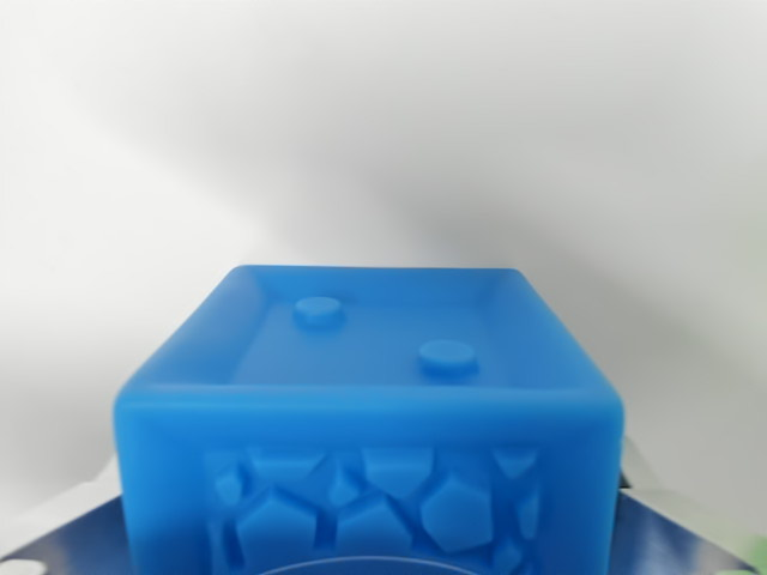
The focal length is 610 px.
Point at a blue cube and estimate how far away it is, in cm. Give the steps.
Pixel: (331, 412)
Edge pixels: (115, 420), (622, 420)
Size in the image = 622 - 115 = 507 px
Real size ≈ 5.7 cm
Depth = focal length · real size / size in the image = 610 · 5.7 / 507 = 6.9 cm
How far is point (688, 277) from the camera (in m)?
0.112
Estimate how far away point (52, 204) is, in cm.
10.8
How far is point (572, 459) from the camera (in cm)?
7.1
